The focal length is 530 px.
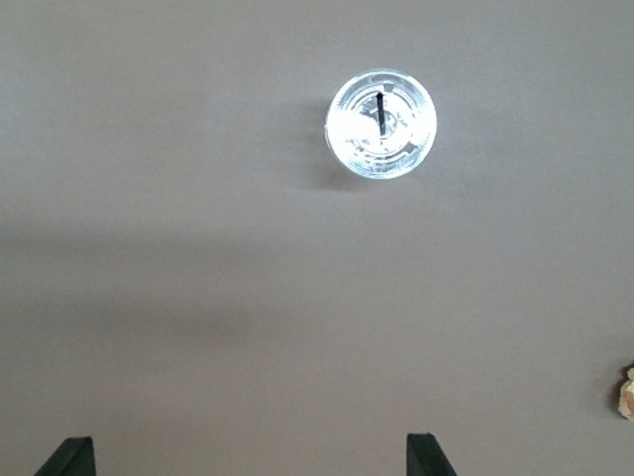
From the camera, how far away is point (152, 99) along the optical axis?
23.85 inches

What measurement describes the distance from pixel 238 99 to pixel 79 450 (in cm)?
51.8

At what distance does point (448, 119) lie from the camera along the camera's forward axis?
2.042ft

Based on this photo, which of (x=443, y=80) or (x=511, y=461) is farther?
(x=511, y=461)

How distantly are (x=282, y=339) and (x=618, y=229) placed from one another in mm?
423

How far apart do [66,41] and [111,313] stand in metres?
0.324

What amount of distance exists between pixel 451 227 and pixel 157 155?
0.357 metres

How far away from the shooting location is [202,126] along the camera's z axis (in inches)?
24.09

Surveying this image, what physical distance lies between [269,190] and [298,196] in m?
0.034

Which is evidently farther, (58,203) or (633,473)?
(633,473)

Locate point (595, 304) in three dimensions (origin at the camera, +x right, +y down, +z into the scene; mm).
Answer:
(337, 81, 656)

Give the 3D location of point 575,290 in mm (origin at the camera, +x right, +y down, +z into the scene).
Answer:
(312, 64, 654)

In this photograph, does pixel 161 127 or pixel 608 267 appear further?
pixel 608 267

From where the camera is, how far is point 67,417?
2.131 feet

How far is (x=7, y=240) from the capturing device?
619mm

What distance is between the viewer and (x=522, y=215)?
640mm

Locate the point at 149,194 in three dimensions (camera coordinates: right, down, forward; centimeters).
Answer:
(-19.9, -5.1, 61.9)

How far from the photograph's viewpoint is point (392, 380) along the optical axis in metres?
0.659

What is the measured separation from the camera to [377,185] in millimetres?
629

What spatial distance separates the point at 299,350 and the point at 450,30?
41.2 cm

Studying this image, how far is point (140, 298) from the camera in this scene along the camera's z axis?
2.081 feet
